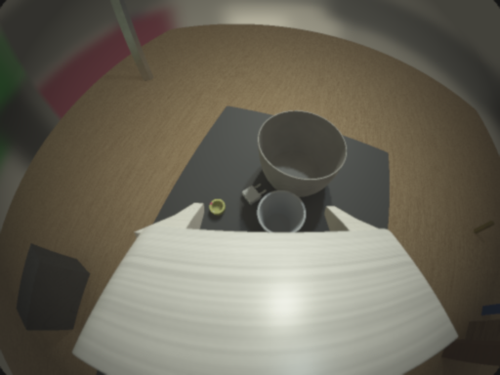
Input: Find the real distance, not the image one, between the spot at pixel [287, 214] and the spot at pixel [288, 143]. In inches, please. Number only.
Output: 7.0
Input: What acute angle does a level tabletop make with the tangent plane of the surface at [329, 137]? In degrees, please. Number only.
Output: 86
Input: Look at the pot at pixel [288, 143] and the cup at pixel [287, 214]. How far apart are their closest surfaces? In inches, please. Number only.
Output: 0.4
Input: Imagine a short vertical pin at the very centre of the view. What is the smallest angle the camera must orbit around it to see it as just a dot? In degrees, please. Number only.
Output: 28
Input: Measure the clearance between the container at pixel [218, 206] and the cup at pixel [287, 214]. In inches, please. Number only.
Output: 3.3
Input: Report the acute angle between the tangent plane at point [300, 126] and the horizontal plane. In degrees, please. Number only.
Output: 84
